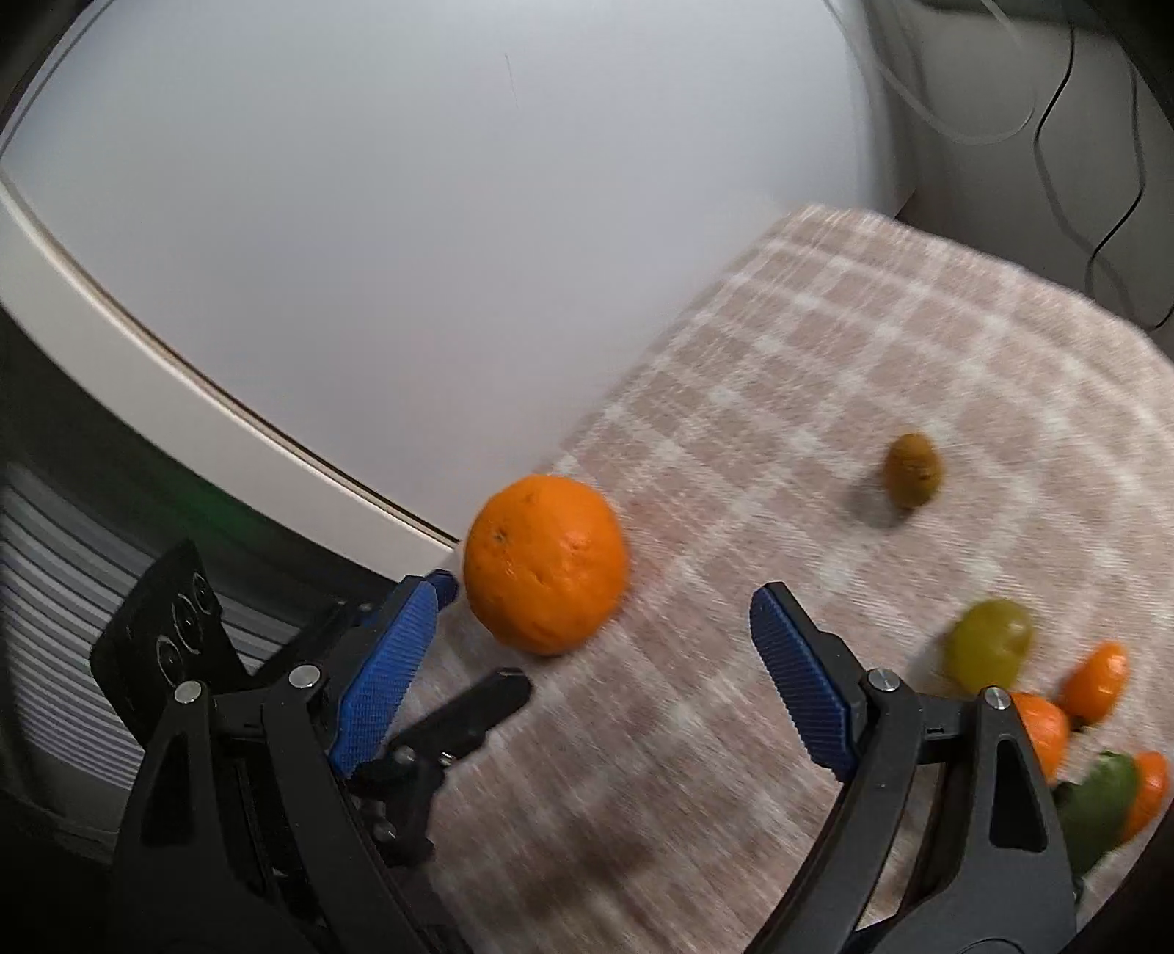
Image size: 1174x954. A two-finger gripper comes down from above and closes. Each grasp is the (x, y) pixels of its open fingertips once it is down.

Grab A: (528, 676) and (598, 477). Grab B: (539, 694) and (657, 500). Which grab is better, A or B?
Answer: A

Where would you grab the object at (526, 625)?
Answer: [[500, 663], [607, 482]]

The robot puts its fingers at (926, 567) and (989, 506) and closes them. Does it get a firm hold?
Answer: No

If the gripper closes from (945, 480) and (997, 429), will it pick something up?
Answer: No

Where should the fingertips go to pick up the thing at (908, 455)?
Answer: [[856, 466], [964, 492]]

